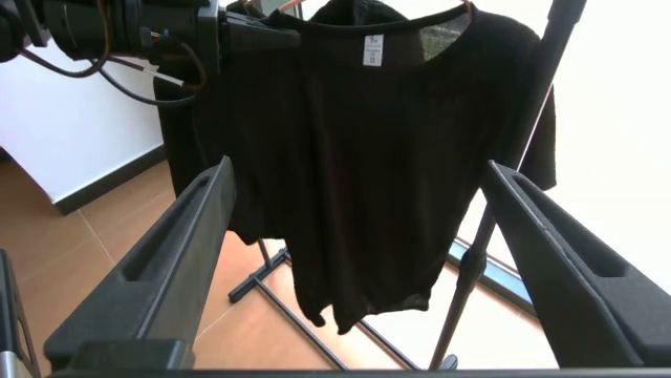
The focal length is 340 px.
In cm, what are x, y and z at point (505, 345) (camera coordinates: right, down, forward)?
(58.8, 51.4, 112.6)

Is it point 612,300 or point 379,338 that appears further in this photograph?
point 379,338

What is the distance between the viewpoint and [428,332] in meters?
1.138

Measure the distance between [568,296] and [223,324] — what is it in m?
1.308

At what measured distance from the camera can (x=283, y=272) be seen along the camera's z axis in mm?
1375

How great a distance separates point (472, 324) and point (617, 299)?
4.127 ft

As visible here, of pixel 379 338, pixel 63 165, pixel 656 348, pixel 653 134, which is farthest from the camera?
pixel 63 165

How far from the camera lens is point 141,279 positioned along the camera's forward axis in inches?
3.54

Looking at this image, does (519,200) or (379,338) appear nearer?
(519,200)

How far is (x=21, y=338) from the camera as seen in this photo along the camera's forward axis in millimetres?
433

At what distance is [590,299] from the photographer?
0.084 meters

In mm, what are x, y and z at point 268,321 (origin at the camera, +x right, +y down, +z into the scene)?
(-222, 472, 1236)

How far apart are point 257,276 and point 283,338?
267 mm

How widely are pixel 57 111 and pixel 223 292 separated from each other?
107.1 centimetres

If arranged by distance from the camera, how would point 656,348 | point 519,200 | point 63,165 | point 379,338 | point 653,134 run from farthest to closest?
1. point 63,165
2. point 379,338
3. point 653,134
4. point 519,200
5. point 656,348

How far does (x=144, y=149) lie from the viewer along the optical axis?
72.01 inches

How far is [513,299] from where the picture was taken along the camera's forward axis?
1222mm

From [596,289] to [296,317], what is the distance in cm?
123.5

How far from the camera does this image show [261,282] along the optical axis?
1329mm

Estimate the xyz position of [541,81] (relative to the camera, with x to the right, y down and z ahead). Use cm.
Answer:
(16.8, -8.8, 26.6)

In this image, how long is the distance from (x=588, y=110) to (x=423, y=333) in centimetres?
82.1

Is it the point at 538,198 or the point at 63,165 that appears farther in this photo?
the point at 63,165

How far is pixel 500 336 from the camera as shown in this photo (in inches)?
45.22
